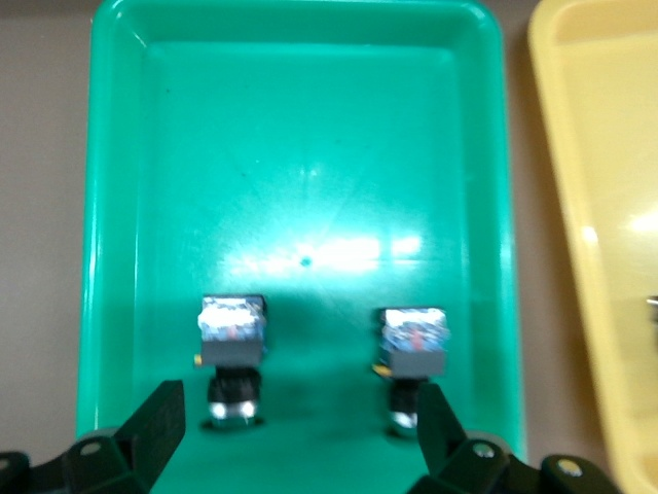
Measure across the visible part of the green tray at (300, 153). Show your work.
Actual size ~ 25.1 cm
Edges: (84, 247), (513, 247)
Size in the image = 513 - 84 = 429 px
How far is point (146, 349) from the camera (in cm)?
24.6
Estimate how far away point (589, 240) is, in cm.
24.1
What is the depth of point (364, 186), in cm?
26.4
